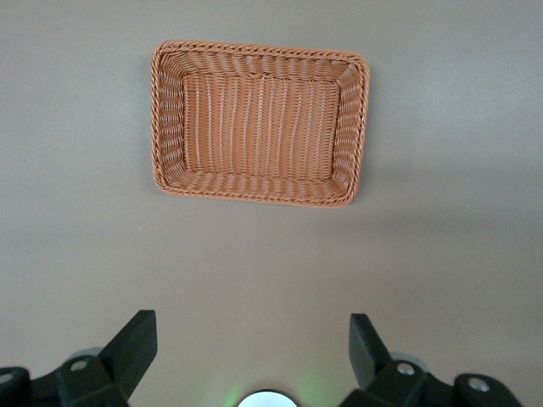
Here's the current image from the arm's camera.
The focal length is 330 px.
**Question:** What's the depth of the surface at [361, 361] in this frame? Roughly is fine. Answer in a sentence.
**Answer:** Seen from the camera, the surface at [361, 361] lies at a depth of 13 cm.

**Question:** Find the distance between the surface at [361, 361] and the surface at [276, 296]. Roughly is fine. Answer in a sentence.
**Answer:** The segment joining the surface at [361, 361] and the surface at [276, 296] has a length of 55 cm.

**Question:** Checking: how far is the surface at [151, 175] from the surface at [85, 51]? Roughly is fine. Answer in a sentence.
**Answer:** The distance separating the surface at [151, 175] and the surface at [85, 51] is roughly 24 cm.

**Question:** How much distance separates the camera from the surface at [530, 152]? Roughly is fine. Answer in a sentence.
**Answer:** The distance from the camera to the surface at [530, 152] is 59 cm.

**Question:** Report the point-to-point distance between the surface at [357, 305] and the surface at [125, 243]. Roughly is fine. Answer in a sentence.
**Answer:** Taking depth into account, the surface at [357, 305] and the surface at [125, 243] are 48 cm apart.

